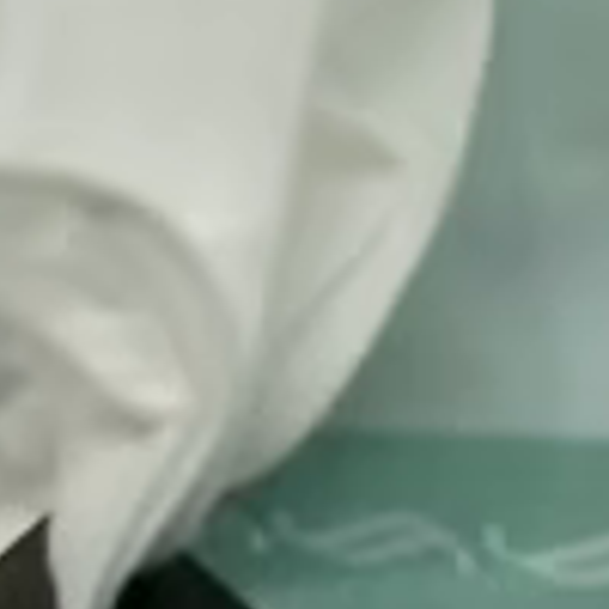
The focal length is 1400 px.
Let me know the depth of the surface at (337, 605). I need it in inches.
8.9 in

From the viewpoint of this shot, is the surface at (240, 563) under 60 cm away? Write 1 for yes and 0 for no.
1

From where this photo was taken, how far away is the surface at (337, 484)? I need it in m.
0.223 m

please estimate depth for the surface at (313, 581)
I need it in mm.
227 mm

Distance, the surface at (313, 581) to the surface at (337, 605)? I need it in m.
0.005 m

